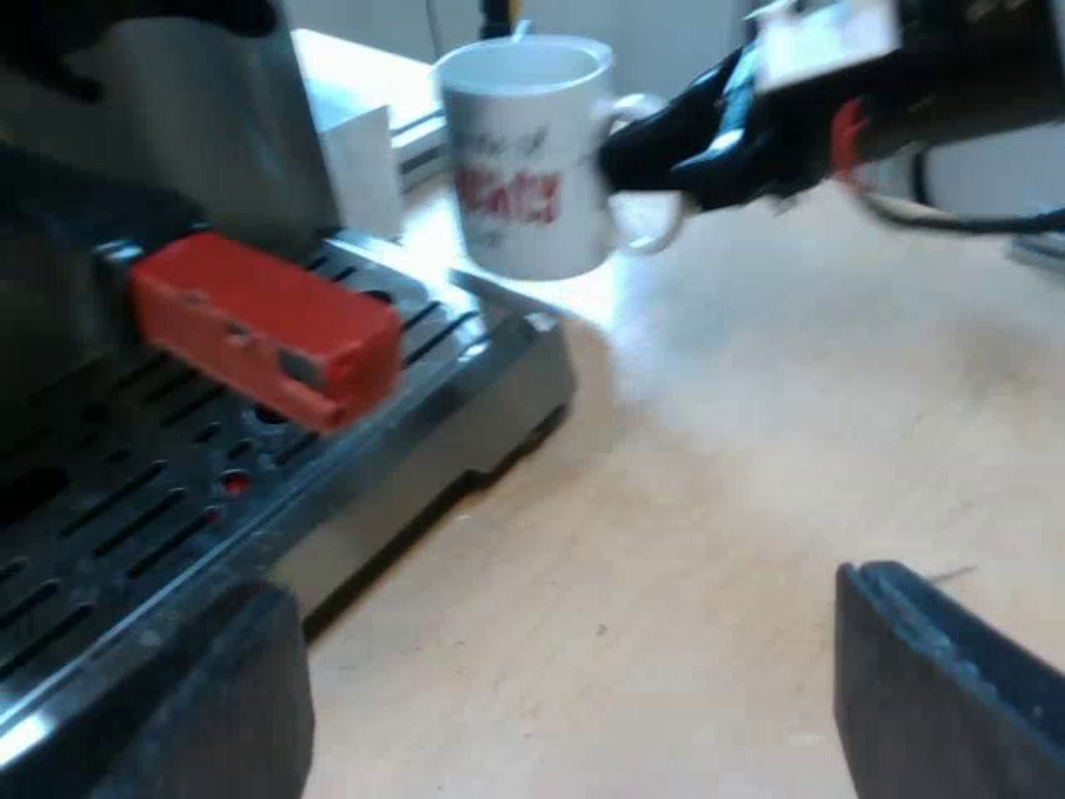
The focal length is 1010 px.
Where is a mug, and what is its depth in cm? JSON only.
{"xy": [530, 104], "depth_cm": 42.9}
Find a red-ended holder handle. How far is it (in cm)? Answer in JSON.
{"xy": [305, 345], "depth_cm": 16.2}
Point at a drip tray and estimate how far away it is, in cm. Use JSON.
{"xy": [157, 491], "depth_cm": 33.3}
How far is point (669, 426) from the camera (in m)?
0.451
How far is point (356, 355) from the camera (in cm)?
16.3
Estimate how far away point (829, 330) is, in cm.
51.4
